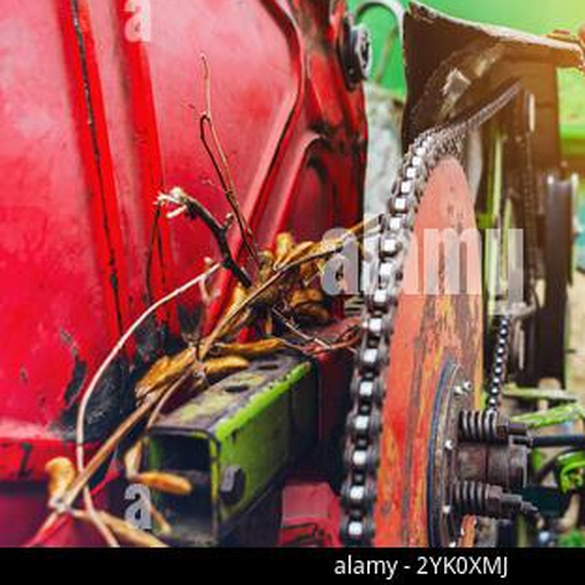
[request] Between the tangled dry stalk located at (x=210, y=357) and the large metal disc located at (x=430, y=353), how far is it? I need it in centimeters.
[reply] 18.0 cm.
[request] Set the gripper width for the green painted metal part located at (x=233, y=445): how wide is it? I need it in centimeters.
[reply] 8.7 cm.
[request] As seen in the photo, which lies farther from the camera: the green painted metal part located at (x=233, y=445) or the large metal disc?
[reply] The large metal disc.
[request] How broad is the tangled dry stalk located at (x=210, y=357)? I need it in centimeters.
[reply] 9.3 cm.
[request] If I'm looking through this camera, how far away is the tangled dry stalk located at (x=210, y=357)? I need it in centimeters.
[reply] 93.3 cm.
